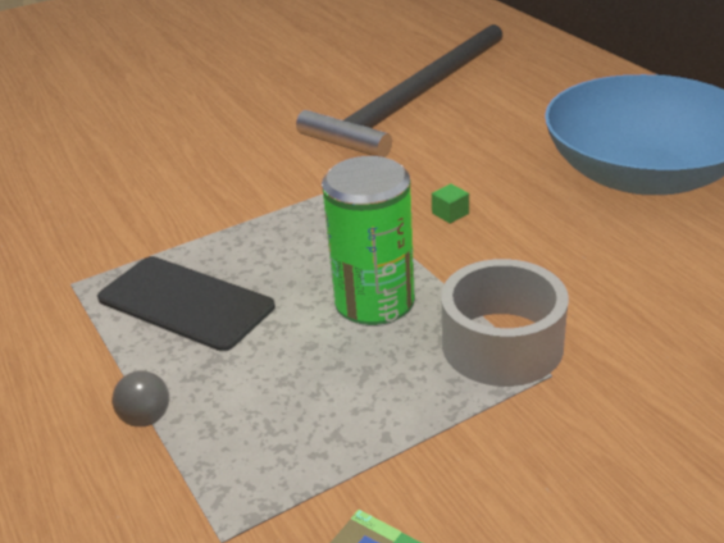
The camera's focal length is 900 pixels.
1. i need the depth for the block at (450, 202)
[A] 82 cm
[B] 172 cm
A
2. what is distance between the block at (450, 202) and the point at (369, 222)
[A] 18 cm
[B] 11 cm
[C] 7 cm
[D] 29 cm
A
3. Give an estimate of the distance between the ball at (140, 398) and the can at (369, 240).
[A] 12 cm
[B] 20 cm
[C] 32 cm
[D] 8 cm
B
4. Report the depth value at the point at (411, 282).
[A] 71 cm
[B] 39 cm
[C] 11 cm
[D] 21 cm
A
